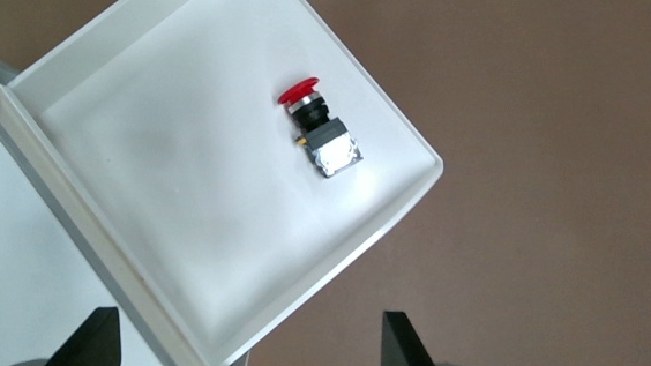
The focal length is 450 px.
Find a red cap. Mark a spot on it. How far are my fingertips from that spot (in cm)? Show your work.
Where the fingertips would meet: at (255, 321), depth: about 16.4 cm
Red cap: at (302, 88), depth: about 36.6 cm
Forward = object depth - fingertip depth = 36.6 - 16.4 = 20.2 cm
Right of the fingertips: about 2.6 cm
Down from the fingertips: about -11.7 cm
Distance = sqrt(forward^2 + right^2 + down^2) = sqrt(20.2^2 + 2.6^2 + (-11.7)^2) = 23.5 cm
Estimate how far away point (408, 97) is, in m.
0.52
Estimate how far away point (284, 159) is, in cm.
38.1
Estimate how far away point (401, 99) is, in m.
0.52
